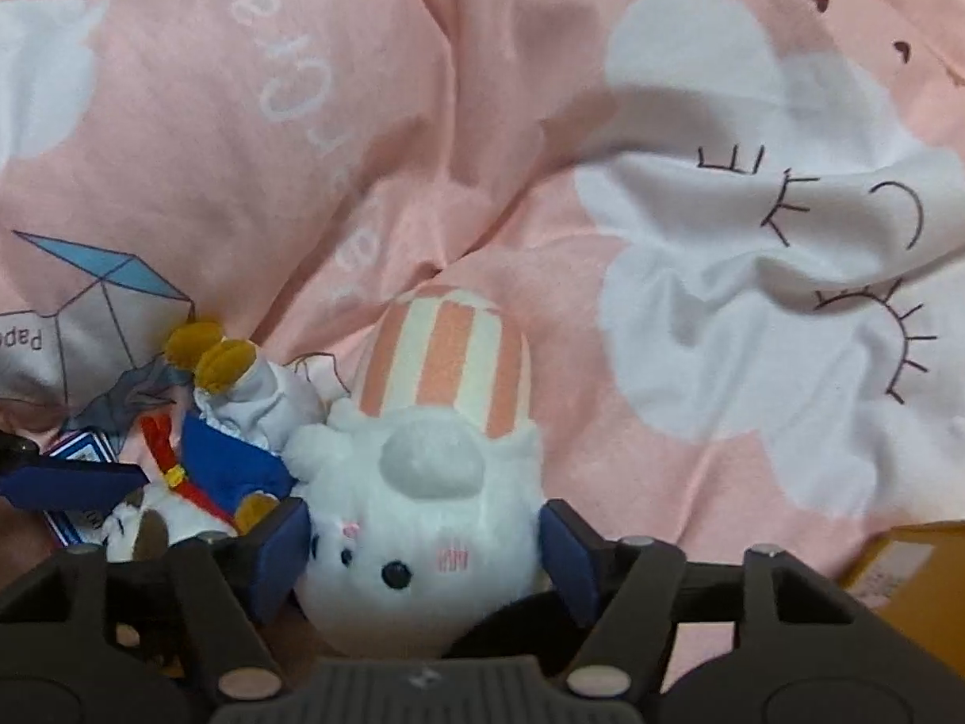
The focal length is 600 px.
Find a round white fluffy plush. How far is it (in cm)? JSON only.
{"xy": [427, 536], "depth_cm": 11.9}
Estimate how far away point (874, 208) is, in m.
0.141
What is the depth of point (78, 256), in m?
0.156
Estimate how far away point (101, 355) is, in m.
0.171
